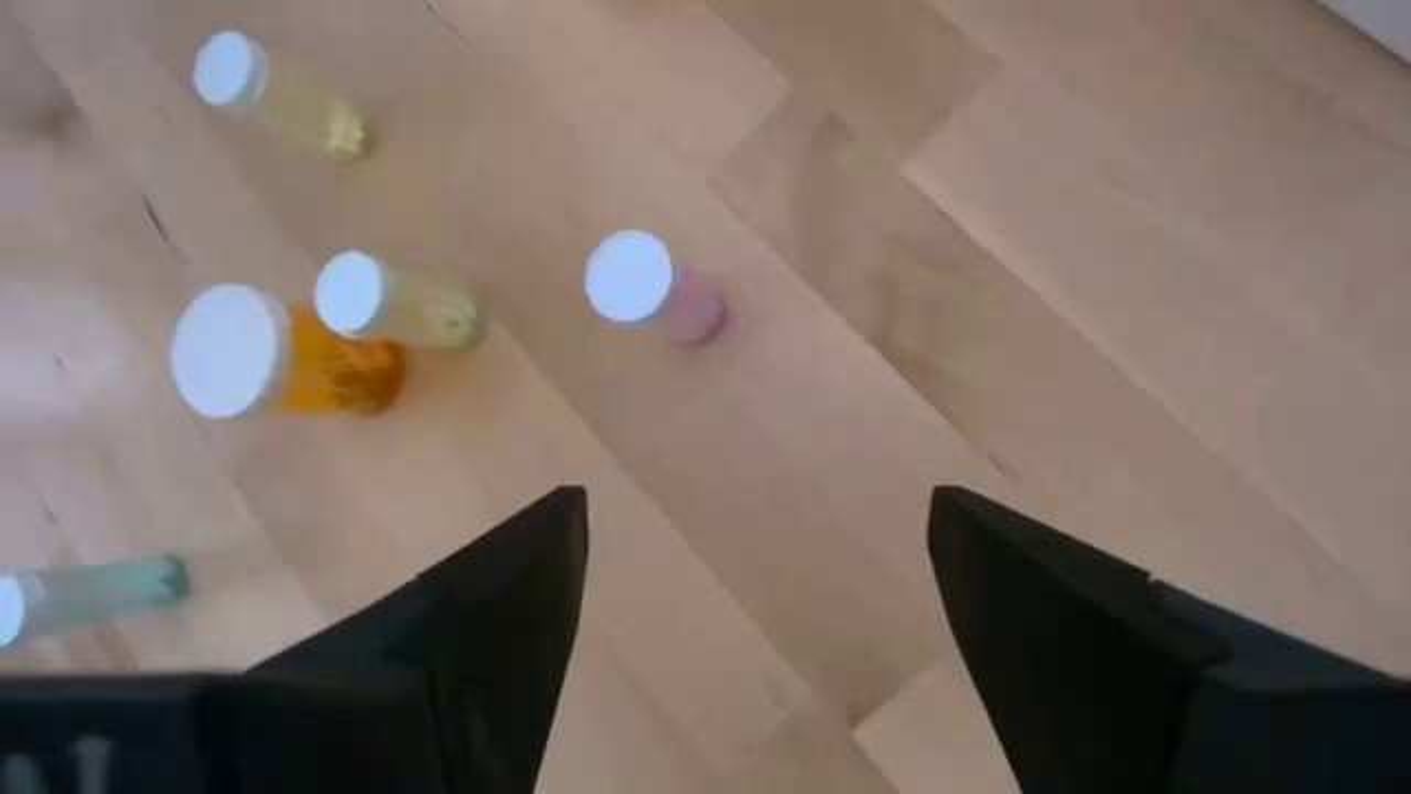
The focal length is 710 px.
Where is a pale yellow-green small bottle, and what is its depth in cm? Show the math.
Position in the image: (248, 84)
Edge pixels: (270, 127), (298, 70)
Size in pixels = sqrt((298 - 270)^2 + (127 - 70)^2) = 64 px
Real size: about 2.4 cm
Distance = focal length * real size / size in pixels = 710 * 2.4 / 64 = 26.6 cm
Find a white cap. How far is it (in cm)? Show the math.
Position in the image: (232, 329)
Edge pixels: (230, 285), (230, 417)
Size in pixels = 417 - 285 = 132 px
Real size: about 4.4 cm
Distance = focal length * real size / size in pixels = 710 * 4.4 / 132 = 23.7 cm
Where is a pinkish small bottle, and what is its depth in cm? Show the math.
Position in the image: (649, 290)
Edge pixels: (628, 325), (680, 262)
Size in pixels = sqrt((680 - 628)^2 + (325 - 262)^2) = 82 px
Real size: about 2.2 cm
Distance = focal length * real size / size in pixels = 710 * 2.2 / 82 = 19.0 cm
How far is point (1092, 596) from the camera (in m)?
0.07
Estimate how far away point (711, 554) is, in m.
0.25
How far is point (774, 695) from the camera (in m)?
0.24
